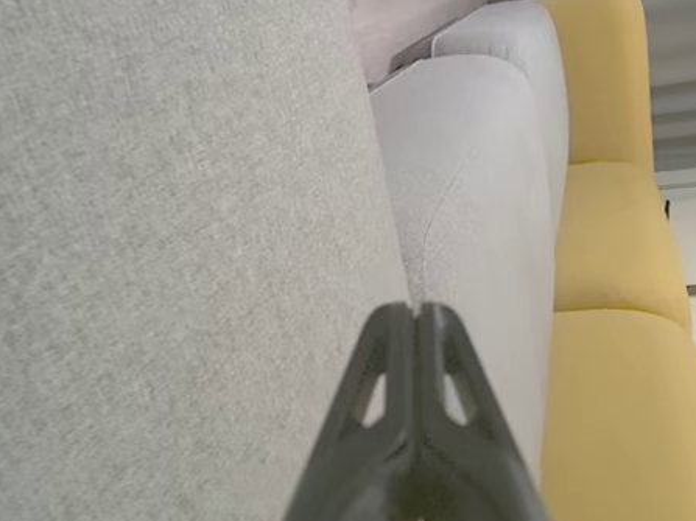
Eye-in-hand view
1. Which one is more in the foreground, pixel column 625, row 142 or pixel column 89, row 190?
pixel column 89, row 190
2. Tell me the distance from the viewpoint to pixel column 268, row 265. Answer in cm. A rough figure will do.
24 centimeters
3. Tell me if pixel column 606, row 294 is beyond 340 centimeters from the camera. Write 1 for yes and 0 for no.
0
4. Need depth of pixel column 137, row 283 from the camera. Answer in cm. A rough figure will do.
18 centimeters
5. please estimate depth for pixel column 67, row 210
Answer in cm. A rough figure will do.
16 centimeters
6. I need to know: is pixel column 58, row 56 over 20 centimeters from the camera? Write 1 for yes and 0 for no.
0
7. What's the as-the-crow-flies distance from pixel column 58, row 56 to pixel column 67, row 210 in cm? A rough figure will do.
3 centimeters
